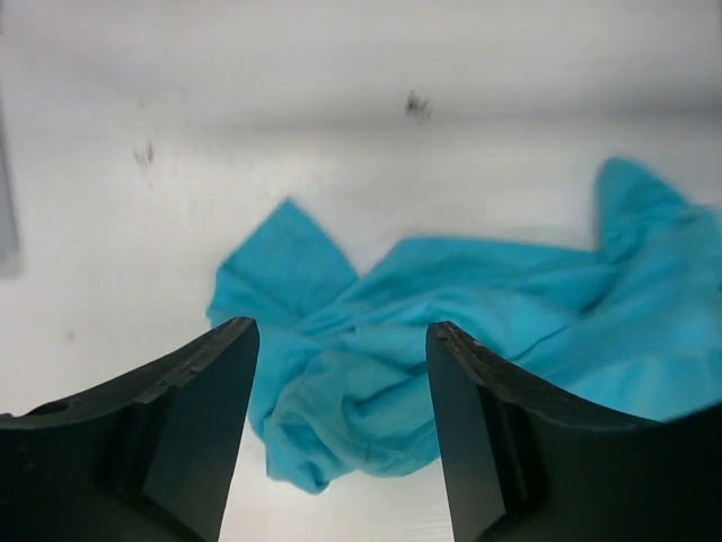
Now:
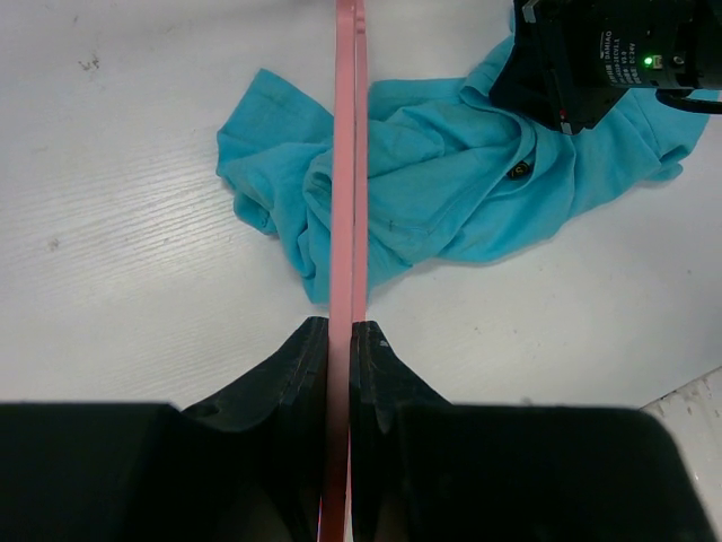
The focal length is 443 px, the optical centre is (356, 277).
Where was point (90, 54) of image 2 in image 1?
[146, 143]
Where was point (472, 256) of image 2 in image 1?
hidden
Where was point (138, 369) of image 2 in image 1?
hidden
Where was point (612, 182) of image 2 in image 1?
hidden
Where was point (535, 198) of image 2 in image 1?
hidden
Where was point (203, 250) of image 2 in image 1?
hidden
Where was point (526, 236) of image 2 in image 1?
hidden
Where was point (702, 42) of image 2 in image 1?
moved
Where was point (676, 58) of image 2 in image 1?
moved
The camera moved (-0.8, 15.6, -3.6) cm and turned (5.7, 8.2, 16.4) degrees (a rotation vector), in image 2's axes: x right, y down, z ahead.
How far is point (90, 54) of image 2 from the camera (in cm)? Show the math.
Match in image 1: (146, 143)
Lens distortion: small
Without the rotation = (146, 143) rotated by (-5.7, -8.2, -16.4) degrees = (42, 258)
Disparity in y = 258 − 54 = 204 px
Pixels from centre = 258 − 277 = -19 px
Depth = (focal length × move down − pixels from centre × move ahead) / disparity = (443 × 15.6 − (-19) × (-3.6)) / 204 = (6910.8 − 68.4) / 204 = 6842.4 / 204 = 33.5 cm
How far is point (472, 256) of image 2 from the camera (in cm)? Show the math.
Match in image 1: hidden, so can't triangulate
Depth by eye ≈ 35.6 cm
